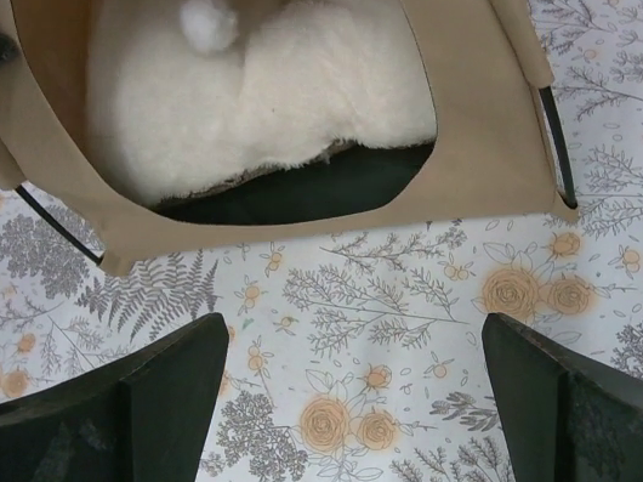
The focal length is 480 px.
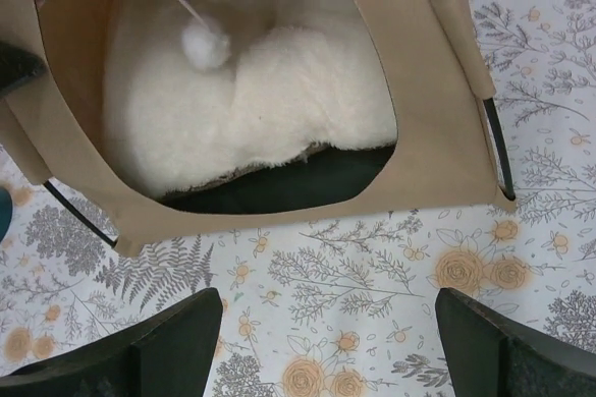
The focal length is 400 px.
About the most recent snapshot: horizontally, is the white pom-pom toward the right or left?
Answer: left
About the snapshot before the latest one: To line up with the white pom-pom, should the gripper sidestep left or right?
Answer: left
